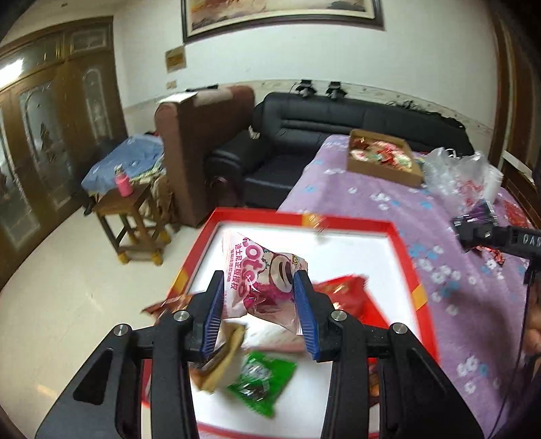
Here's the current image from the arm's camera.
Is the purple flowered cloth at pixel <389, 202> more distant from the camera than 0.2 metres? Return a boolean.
True
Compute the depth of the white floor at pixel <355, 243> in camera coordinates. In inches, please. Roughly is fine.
11 inches.
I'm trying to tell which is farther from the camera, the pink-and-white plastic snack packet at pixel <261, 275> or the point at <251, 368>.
The point at <251, 368>.
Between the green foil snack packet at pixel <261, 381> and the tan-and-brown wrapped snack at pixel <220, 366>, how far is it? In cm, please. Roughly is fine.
4 centimetres.
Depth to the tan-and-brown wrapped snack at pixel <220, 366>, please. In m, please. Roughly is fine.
0.12 metres.
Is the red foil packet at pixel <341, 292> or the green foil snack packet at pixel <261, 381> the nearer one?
The green foil snack packet.
